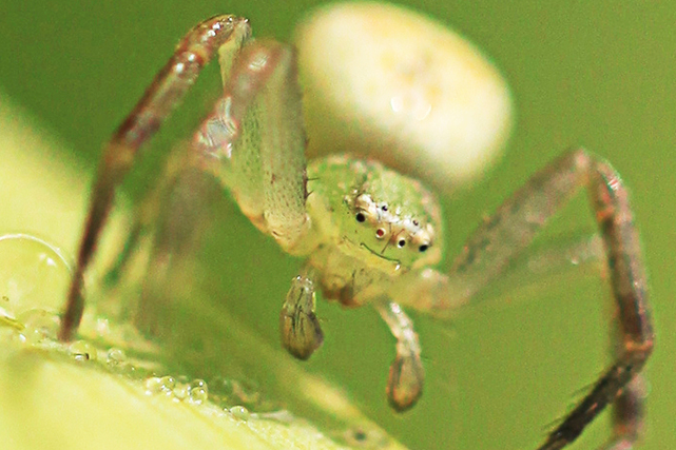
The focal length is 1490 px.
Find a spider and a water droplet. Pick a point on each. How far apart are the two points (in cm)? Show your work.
Spider: pixel (377, 199), depth: about 2.8 cm
Water droplet: pixel (17, 274), depth: about 2.2 cm
Offset in the image plane: about 0.6 cm
Depth offset = 2.8 - 2.2 = 0.6 cm
Straight-line distance = sqrt(offset in the image plane^2 + depth offset^2) = sqrt(0.6^2 + 0.6^2) = 0.8 cm
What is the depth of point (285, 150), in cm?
2.7
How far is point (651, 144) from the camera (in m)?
0.036
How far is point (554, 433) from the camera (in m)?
0.026
